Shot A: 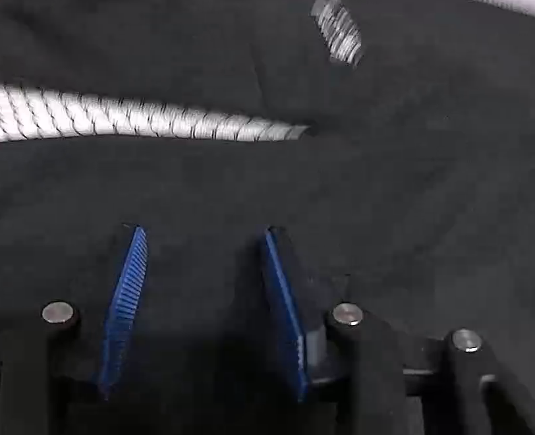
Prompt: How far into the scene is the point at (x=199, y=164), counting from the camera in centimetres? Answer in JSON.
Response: {"answer_cm": 18}

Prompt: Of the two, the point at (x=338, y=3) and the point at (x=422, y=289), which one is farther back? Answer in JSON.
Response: {"answer": "point at (x=338, y=3)"}

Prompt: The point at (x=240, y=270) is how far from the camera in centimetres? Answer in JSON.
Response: {"answer_cm": 16}

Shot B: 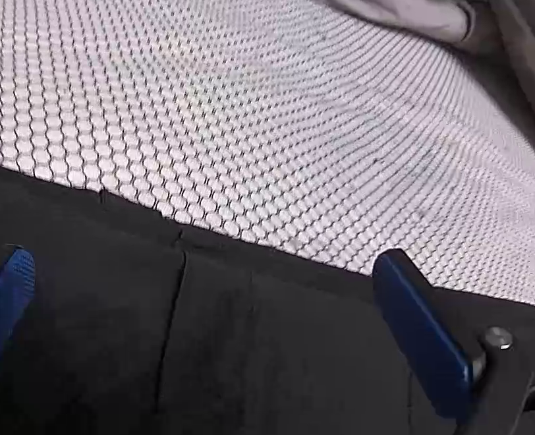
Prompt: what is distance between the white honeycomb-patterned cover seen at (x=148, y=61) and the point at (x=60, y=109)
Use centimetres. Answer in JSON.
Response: {"answer_cm": 9}

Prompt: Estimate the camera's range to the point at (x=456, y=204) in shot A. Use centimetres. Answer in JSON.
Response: {"answer_cm": 20}

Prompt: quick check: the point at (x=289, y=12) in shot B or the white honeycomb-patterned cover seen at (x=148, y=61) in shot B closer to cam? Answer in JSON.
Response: {"answer": "white honeycomb-patterned cover seen at (x=148, y=61) in shot B"}

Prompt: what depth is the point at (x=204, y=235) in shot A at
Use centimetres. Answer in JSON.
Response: {"answer_cm": 16}

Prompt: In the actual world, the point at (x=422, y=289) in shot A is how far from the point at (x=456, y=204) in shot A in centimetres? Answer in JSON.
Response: {"answer_cm": 6}

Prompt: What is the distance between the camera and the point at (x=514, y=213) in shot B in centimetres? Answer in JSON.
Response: {"answer_cm": 48}

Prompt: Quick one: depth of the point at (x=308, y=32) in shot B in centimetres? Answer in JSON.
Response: {"answer_cm": 45}

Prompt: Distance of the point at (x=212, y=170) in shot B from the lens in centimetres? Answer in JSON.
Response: {"answer_cm": 28}

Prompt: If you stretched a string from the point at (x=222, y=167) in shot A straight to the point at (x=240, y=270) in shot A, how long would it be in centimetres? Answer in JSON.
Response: {"answer_cm": 5}

